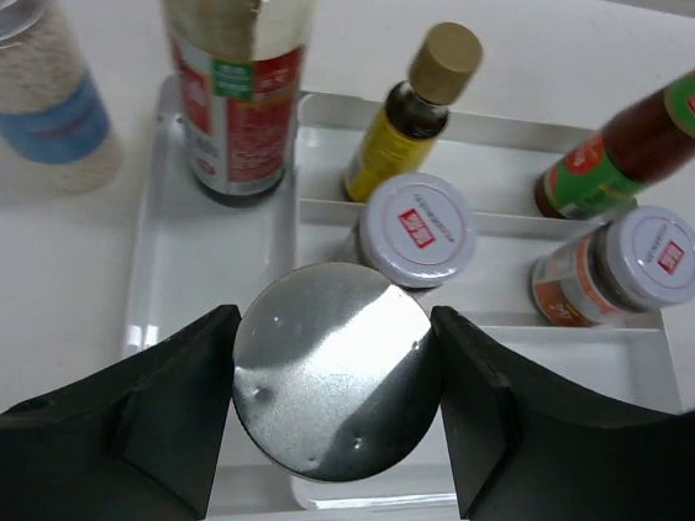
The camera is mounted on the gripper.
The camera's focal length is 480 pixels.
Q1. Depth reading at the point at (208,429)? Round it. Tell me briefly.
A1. Roughly 0.12 metres from the viewpoint.

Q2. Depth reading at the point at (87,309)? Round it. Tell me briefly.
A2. Roughly 0.30 metres from the viewpoint.

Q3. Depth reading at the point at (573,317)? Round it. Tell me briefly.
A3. Roughly 0.33 metres from the viewpoint.

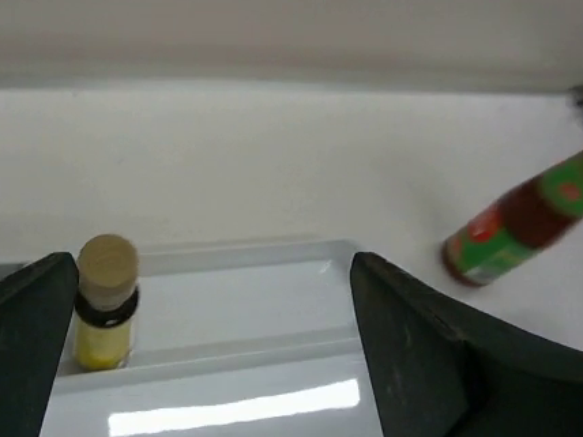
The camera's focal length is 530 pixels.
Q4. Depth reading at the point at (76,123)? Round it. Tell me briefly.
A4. Roughly 0.45 metres from the viewpoint.

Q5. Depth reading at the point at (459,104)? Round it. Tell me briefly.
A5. Roughly 0.61 metres from the viewpoint.

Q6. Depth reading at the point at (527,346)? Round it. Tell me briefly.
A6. Roughly 0.09 metres from the viewpoint.

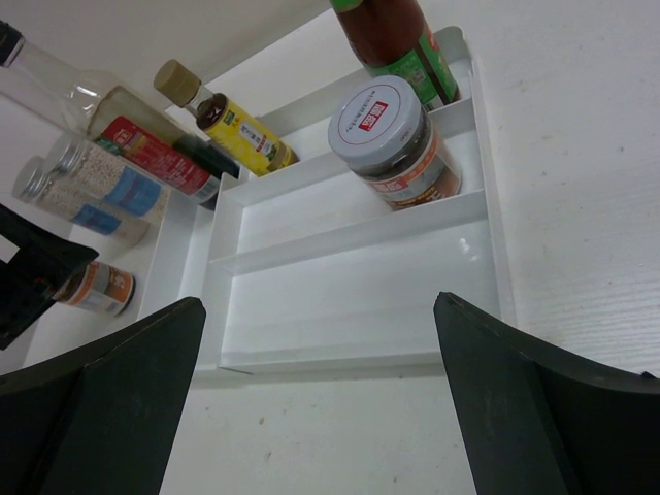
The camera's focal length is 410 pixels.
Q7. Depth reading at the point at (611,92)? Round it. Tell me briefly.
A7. Roughly 0.27 metres from the viewpoint.

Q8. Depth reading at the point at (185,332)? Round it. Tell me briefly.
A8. Roughly 0.13 metres from the viewpoint.

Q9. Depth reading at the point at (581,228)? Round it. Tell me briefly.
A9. Roughly 0.25 metres from the viewpoint.

